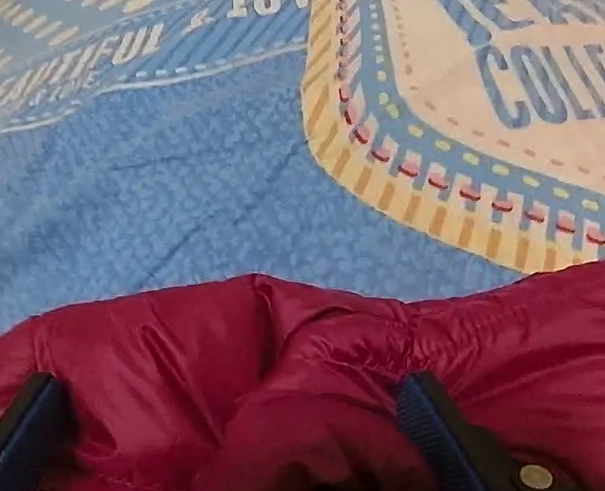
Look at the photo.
The estimated depth of the magenta puffer jacket @ (301, 357) from the camera is 111 millimeters.
The image puts the spot at pixel (498, 224) at a depth of 152 millimeters.
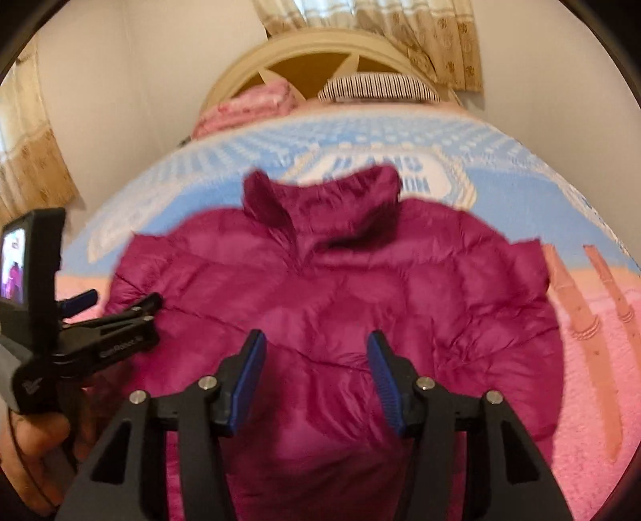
The estimated depth of the magenta puffer jacket @ (340, 304) from the camera is 167 millimeters.
The image puts the spot at pixel (131, 295) at a depth of 191 millimeters.
